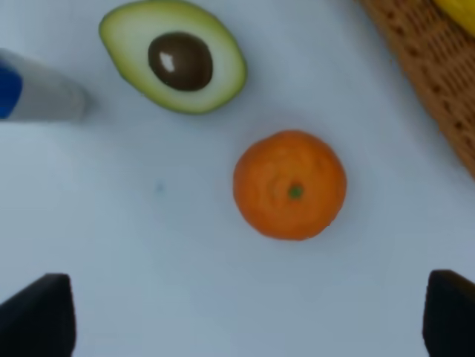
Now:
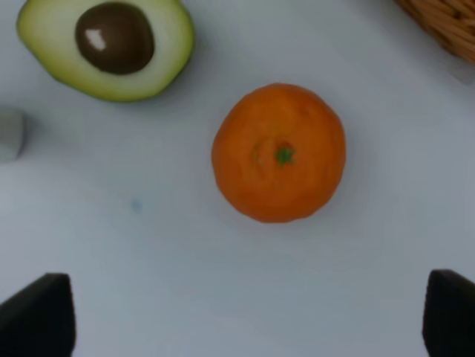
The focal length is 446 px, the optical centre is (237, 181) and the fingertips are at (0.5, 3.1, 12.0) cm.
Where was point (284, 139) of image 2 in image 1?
[298, 180]
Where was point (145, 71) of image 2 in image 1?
[199, 93]
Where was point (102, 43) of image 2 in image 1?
[172, 67]
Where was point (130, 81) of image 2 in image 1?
[184, 97]
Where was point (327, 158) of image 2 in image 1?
[327, 204]
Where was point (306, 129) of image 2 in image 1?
[318, 177]
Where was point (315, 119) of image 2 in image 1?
[326, 171]
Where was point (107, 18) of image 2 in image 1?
[179, 47]
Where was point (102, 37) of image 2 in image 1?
[172, 62]
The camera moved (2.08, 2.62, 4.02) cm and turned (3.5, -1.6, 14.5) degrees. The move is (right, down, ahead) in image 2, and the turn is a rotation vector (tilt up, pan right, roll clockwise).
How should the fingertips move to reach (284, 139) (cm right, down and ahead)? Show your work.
Same point in image 1: (298, 180)
Lens distortion: small
With the camera's turn undone = (298, 180) rotated by (-3.5, 1.6, -14.5) degrees = (312, 190)
Shift in y = 190 − 139 = 51 px
Pixels from centre = 190 − 181 = 9 px
Depth = (focal length × move down − pixels from centre × move ahead) / shift = (446 × 2.62 − 9 × 4.02) / 51 = (1168.52 − 36.18) / 51 = 1132.34 / 51 = 22.2 cm
Right of the camera = (x − centre x) × depth / focal length = (284 − 237) × 22.2 / 446 = 2.3 cm
Down from the camera = (y − centre y) × depth / focal length = (139 − 181) × 22.2 / 446 = -2.1 cm
From the fingertips = (right, down, depth) − fingertips = (2.3, -2.1, 22.2) − (0.5, 3.1, 12.0) = (1.8, -5.2, 10.2) cm
Would closing now pinch that exact spot? no
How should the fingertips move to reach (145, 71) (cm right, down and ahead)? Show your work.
Same point in image 1: (199, 93)
Lens distortion: small
With the camera's turn undone = (199, 93) rotated by (-3.5, 1.6, -14.5) degrees = (195, 131)
Shift in y = 131 − 71 = 60 px
Pixels from centre = 131 − 181 = -50 px
Depth = (focal length × move down − pixels from centre × move ahead) / shift = (446 × 2.62 − (-50) × 4.02) / 60 = (1168.52 − (-201)) / 60 = 1369.52 / 60 = 22.8 cm
Right of the camera = (x − centre x) × depth / focal length = (145 − 237) × 22.8 / 446 = -4.7 cm
Down from the camera = (y − centre y) × depth / focal length = (71 − 181) × 22.8 / 446 = -5.6 cm
From the fingertips = (right, down, depth) − fingertips = (-4.7, -5.6, 22.8) − (0.5, 3.1, 12.0) = (-5.2, -8.7, 10.8) cm
Would closing now pinch that exact spot? no
